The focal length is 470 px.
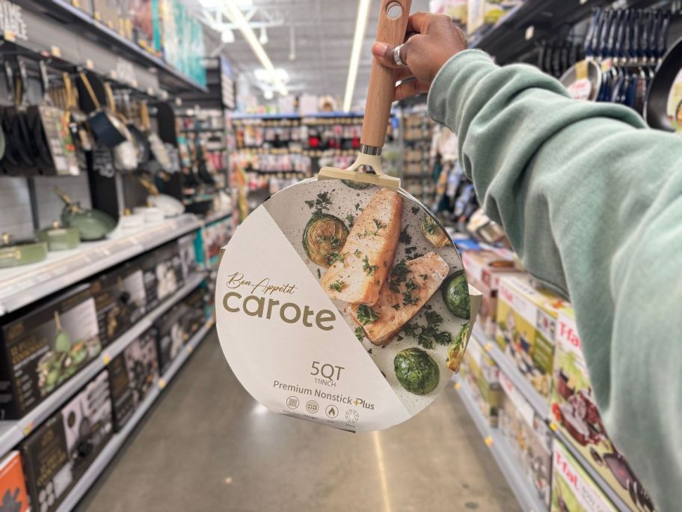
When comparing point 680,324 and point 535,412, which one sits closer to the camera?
point 680,324

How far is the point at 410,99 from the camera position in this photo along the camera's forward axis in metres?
5.66

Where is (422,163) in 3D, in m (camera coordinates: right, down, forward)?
(1.13, -1.28, 6.52)

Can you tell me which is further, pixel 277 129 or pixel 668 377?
pixel 277 129

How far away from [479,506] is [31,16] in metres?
3.04

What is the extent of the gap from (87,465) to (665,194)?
2489 mm

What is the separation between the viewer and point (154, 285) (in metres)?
3.01

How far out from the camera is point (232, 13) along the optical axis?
14.8 feet

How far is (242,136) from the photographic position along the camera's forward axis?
22.5 ft

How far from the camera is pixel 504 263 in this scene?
2527 millimetres

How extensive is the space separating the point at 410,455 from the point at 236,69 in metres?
13.8

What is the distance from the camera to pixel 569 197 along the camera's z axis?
40 cm

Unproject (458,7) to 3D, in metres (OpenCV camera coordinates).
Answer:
(0.79, -1.66, 3.14)

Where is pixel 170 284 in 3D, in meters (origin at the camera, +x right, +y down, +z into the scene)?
(-1.19, 0.20, 3.28)

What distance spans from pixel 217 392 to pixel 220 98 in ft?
10.7

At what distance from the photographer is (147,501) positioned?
2189 mm

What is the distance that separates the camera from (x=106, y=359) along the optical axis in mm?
2305

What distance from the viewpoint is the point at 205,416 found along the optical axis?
2.94 m

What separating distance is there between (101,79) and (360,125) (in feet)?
14.0

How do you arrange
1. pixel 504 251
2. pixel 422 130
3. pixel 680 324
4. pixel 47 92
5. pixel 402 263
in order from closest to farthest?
pixel 680 324
pixel 402 263
pixel 47 92
pixel 504 251
pixel 422 130

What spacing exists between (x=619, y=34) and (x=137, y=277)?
101 inches

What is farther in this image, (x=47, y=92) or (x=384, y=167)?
(x=384, y=167)

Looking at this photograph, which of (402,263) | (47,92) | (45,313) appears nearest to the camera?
(402,263)
